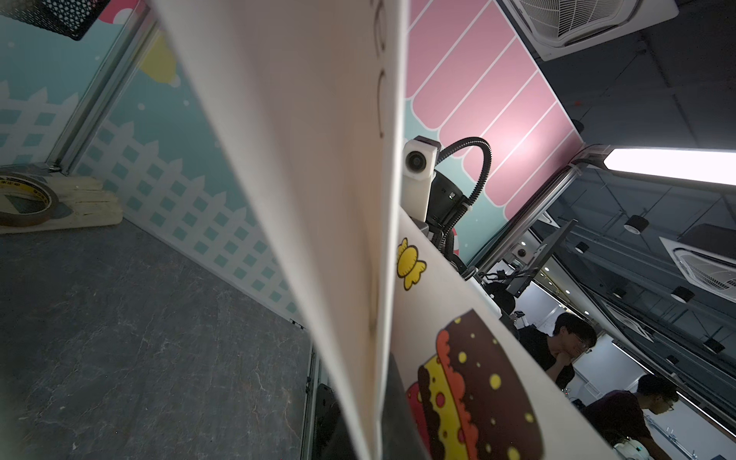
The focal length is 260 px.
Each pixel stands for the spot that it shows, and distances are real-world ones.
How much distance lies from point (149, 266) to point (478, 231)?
83.0 cm

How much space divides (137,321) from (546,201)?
997 mm

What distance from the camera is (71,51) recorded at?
46.9 centimetres

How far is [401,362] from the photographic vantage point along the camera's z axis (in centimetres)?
8.9

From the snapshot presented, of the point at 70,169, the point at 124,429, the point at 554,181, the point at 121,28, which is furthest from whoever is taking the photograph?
the point at 554,181

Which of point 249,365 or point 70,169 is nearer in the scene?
point 249,365

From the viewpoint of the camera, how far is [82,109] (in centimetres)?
54.8

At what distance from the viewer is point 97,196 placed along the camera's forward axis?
0.55 metres

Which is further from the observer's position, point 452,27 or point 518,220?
point 518,220

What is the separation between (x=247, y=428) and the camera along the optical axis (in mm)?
438

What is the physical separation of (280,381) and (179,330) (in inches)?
8.78

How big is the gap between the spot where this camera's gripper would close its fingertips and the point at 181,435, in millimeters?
453

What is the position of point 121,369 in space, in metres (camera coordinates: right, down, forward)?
(-0.368, 0.202, 0.377)

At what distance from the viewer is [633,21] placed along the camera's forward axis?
1.43 m

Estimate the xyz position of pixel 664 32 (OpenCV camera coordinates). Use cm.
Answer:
(224.4, -136.7, 196.2)

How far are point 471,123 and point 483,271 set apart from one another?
1.338 feet

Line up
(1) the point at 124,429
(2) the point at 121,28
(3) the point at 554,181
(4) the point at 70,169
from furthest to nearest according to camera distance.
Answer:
(3) the point at 554,181 → (4) the point at 70,169 → (2) the point at 121,28 → (1) the point at 124,429

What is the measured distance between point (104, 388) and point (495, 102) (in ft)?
3.02

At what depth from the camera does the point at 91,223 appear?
1.654 ft

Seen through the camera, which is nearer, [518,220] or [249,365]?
[249,365]

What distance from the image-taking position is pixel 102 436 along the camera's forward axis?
0.32m

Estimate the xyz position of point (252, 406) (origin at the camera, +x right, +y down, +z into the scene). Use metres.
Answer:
(-0.220, 0.316, 0.471)

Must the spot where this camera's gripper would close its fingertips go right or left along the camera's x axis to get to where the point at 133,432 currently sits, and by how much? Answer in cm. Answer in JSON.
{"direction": "left", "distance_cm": 31.3}

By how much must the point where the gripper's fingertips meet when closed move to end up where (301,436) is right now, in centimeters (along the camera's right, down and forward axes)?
(-13.7, 33.7, 40.1)

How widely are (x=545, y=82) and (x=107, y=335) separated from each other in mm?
1049

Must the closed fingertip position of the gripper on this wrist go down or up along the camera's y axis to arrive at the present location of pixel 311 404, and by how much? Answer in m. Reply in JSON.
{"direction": "down", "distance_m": 0.317}

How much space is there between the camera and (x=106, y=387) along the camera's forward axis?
0.35m
